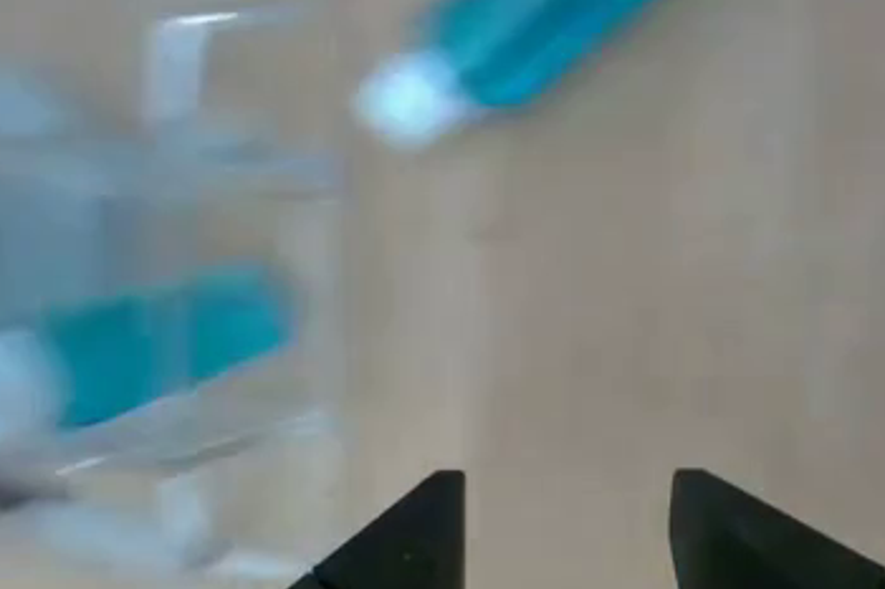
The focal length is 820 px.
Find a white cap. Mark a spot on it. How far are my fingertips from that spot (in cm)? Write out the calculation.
Where the fingertips would meet: at (562, 497), depth: about 11.0 cm
White cap: at (410, 104), depth: about 20.4 cm
Forward = object depth - fingertip depth = 20.4 - 11.0 = 9.4 cm
Right of the fingertips: about -2.9 cm
Down from the fingertips: about -8.1 cm
Total distance = sqrt(forward^2 + right^2 + down^2) = sqrt(9.4^2 + (-2.9)^2 + (-8.1)^2) = 12.7 cm
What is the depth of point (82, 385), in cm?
17.6
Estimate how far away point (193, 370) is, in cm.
20.5
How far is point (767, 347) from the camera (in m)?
0.202
